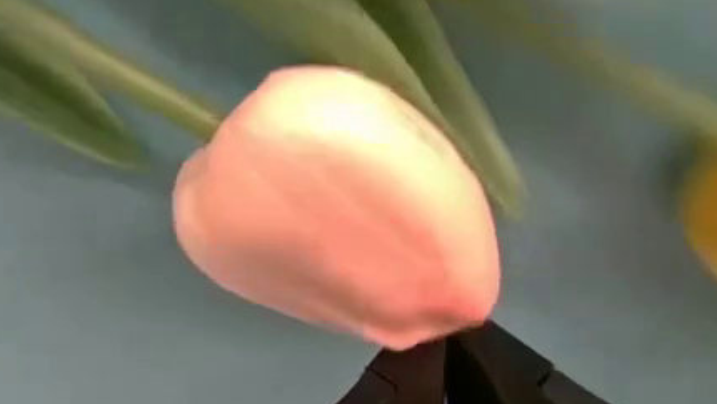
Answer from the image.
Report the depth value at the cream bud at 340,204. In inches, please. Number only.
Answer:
3.2
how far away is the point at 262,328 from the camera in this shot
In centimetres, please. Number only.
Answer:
11.5
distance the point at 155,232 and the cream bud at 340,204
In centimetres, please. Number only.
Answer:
3.9
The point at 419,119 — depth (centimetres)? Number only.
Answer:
8.5
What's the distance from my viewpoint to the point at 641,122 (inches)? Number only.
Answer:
3.4
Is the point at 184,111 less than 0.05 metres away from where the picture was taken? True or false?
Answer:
false
